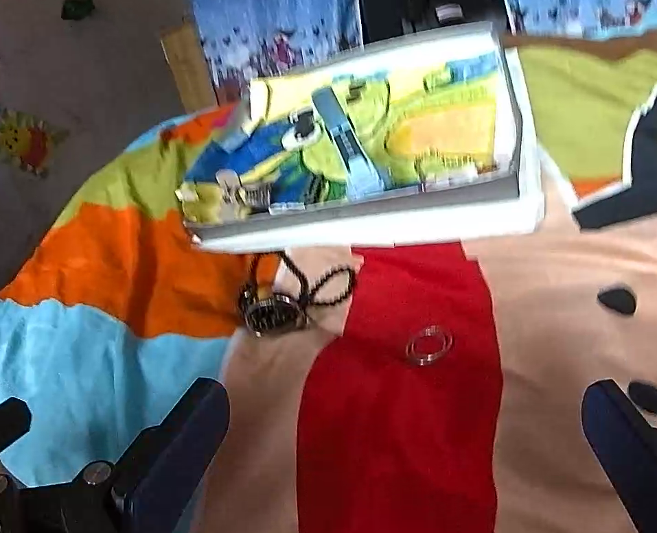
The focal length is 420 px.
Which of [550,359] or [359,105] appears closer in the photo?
[550,359]

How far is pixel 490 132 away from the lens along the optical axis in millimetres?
365

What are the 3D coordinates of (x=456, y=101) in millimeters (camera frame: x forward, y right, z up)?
(409, 131, 177)

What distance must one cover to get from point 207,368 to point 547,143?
0.36 meters

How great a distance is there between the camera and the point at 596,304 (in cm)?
23.0

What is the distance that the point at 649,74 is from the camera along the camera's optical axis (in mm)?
329

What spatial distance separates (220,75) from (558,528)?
5.009ft

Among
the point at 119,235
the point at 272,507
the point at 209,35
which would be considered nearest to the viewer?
the point at 272,507

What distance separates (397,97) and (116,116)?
2.24 m

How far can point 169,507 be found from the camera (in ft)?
0.25

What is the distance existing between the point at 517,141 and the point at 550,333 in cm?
16.1

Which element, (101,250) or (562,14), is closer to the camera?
(101,250)

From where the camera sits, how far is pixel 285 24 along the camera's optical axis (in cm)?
117.7

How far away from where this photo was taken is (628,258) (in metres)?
0.25

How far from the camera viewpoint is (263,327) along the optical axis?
0.33 metres

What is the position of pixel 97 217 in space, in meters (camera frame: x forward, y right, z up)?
(0.576, -0.359, 0.071)

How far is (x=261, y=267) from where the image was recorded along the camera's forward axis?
419 mm

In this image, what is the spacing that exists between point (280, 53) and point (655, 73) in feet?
3.84

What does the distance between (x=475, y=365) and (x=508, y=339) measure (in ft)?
0.10

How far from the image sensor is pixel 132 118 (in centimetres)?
222.6

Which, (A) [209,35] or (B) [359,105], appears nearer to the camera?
(B) [359,105]

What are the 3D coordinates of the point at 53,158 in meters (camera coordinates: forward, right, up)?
(1.832, -1.483, 0.543)

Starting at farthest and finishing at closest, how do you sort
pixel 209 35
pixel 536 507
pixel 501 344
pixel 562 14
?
pixel 209 35 > pixel 562 14 > pixel 501 344 > pixel 536 507
